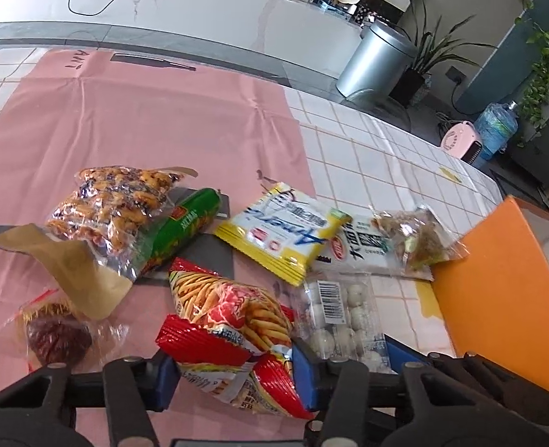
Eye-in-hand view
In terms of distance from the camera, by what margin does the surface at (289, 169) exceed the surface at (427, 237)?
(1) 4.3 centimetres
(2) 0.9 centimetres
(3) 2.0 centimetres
1
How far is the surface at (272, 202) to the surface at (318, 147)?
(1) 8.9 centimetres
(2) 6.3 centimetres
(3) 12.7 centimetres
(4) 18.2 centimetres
3
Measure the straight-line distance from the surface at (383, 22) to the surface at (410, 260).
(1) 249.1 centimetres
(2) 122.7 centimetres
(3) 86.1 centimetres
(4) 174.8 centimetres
4
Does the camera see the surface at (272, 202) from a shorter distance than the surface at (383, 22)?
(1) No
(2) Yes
2
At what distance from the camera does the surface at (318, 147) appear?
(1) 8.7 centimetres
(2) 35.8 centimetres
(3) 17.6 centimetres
2
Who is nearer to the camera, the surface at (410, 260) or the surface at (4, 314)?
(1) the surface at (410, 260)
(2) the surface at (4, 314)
2
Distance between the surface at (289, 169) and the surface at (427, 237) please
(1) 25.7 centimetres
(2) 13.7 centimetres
2
